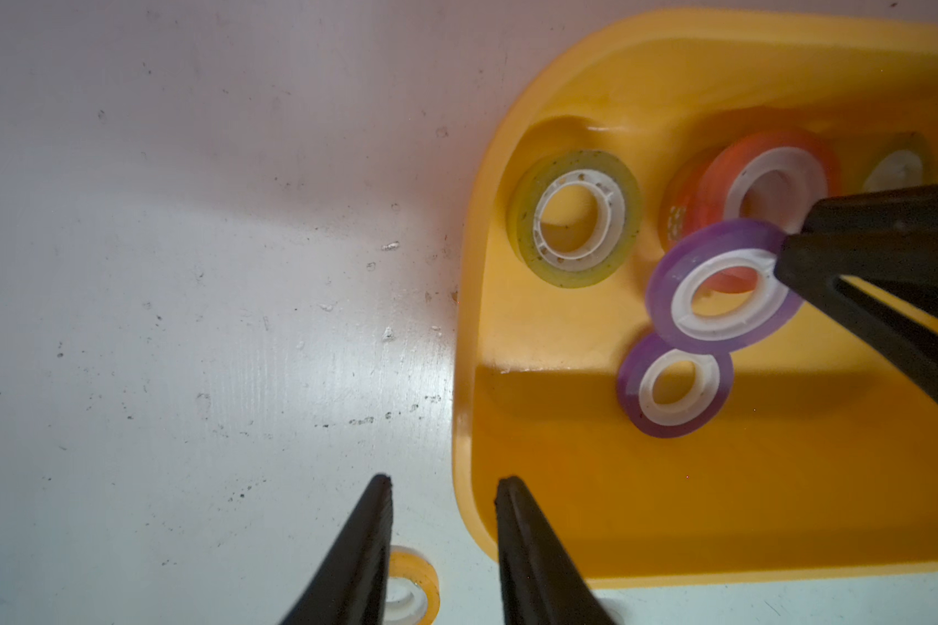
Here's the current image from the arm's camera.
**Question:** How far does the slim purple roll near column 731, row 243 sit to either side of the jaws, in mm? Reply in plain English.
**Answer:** Laterally, the slim purple roll near column 731, row 243 lies away from the gripper tips by 105 mm right.

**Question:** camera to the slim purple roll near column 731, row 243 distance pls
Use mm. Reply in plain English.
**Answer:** The distance between the camera and the slim purple roll near column 731, row 243 comes out to 135 mm.

